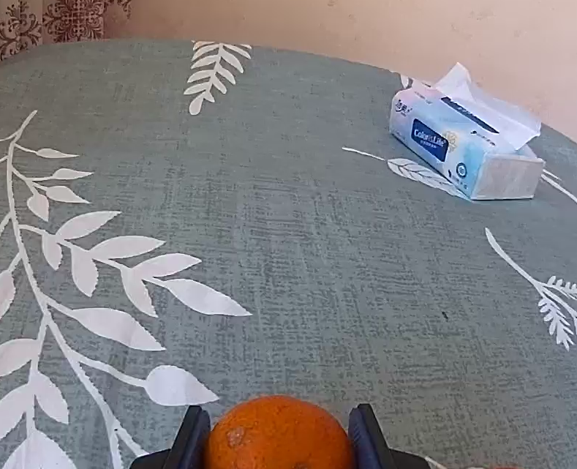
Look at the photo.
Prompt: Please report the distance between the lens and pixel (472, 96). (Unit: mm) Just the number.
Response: 383

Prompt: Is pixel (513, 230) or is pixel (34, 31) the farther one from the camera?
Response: pixel (34, 31)

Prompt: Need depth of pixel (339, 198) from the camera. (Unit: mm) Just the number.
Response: 295

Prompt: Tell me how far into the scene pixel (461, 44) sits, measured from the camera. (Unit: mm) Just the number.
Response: 1073

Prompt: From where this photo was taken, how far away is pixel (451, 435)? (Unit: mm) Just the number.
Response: 167

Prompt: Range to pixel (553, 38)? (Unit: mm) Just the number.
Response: 1047

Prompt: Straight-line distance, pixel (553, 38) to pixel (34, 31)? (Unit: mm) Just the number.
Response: 1256

